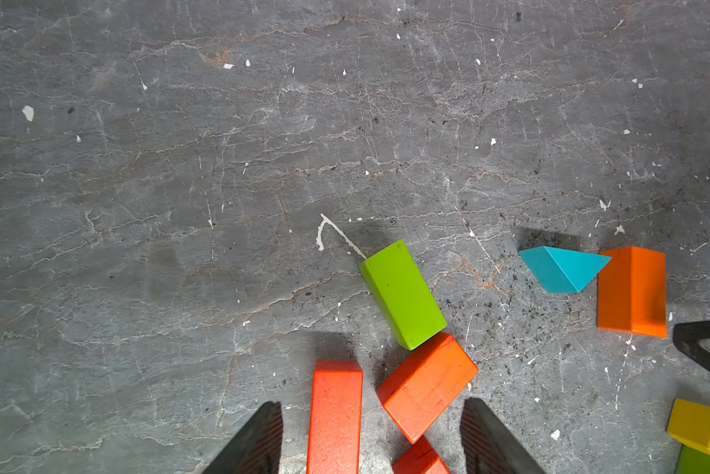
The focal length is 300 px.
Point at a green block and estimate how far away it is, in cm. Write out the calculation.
Pixel: (392, 274)
Opposite edges: (379, 251), (426, 339)
Size in the image = √((426 - 379)² + (339 - 251)²) = 100 px
Actual size ≈ 6.0 cm
Depth = focal length · actual size / size in the image = 300 · 6.0 / 100 = 18.0 cm
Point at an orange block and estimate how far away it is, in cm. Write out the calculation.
Pixel: (339, 376)
Opposite edges: (310, 424), (360, 426)
Size in the image = √((360 - 310)² + (426 - 424)²) = 50 px
Actual size ≈ 2.9 cm
Depth = focal length · actual size / size in the image = 300 · 2.9 / 50 = 17.4 cm
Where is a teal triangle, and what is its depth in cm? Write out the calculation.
Pixel: (565, 271)
Opposite edges: (559, 293), (566, 250)
Size in the image = √((566 - 559)² + (293 - 250)²) = 44 px
Actual size ≈ 3.2 cm
Depth = focal length · actual size / size in the image = 300 · 3.2 / 44 = 21.8 cm
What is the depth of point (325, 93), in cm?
22.9
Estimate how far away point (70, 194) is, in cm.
19.2
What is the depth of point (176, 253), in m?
0.197
